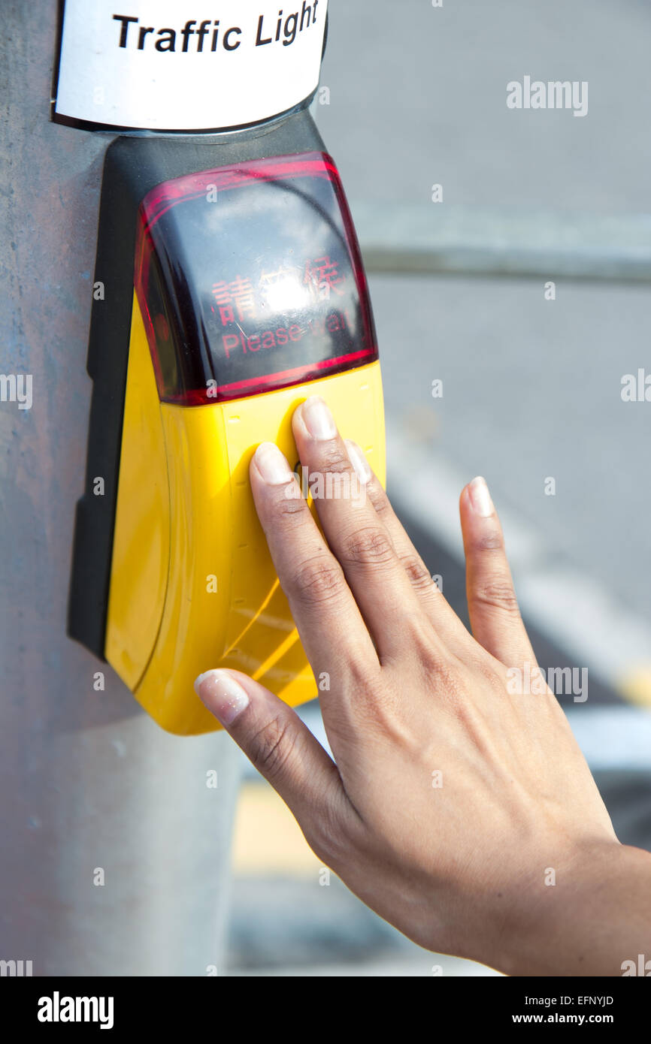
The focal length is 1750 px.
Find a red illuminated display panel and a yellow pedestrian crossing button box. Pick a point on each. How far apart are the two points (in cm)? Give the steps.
Red illuminated display panel: at (251, 280), depth ≈ 49.0 cm
Yellow pedestrian crossing button box: at (208, 415), depth ≈ 48.9 cm
Offset in the image plane ≈ 4.0 cm
Depth offset = 49.0 − 48.9 = 0.1 cm
Distance = √(offset in the image plane² + depth offset²) = √(4.0² + 0.1²) = 4.0 cm
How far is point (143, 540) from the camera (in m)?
0.527
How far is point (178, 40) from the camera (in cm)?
46.7
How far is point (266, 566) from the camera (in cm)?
51.9
